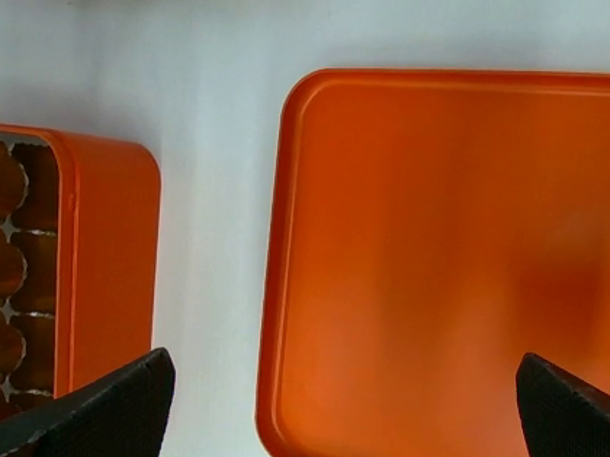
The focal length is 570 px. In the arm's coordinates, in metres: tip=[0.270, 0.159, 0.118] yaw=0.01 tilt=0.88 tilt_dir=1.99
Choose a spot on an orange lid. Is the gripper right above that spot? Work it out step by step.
Orange lid: pixel (511, 285)
Going straight down, the gripper lands at: (453, 321)
Error right in the picture: about 0.024 m
Error up in the picture: about 0.017 m
Picture right, in the arm's axes = (cos(yaw), sin(yaw)) = (cos(0.01), sin(0.01)) = (1.000, 0.010)
Picture up, in the arm's axes = (-sin(yaw), cos(yaw)) = (-0.010, 1.000)
Move = error right * picture right + error up * picture up = 0.024 * (1.000, 0.010) + 0.017 * (-0.010, 1.000) = (0.024, 0.017) m
Target = tip + move = (0.270, 0.159) + (0.024, 0.017) = (0.294, 0.176) m
Length of the move = sqrt(0.024^2 + 0.017^2) = 0.029 m
Lined up (within 0.02 m)? 0.029 >= 0.02, so no
